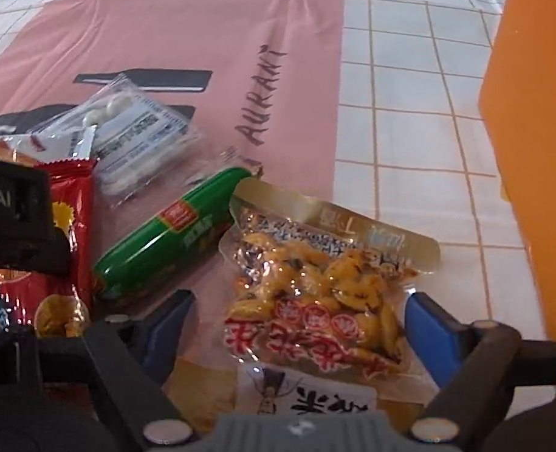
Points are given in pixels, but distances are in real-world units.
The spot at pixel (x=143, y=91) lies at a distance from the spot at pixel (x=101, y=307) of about 152 mm.
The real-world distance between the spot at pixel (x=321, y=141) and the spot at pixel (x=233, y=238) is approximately 82 mm.
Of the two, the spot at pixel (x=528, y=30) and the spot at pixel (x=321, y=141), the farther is the spot at pixel (x=321, y=141).
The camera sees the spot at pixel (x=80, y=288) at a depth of 159 mm.
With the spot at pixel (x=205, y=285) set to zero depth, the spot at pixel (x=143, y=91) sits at 86 mm.
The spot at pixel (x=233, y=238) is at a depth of 185 mm.
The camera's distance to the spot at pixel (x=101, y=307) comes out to 172 mm.
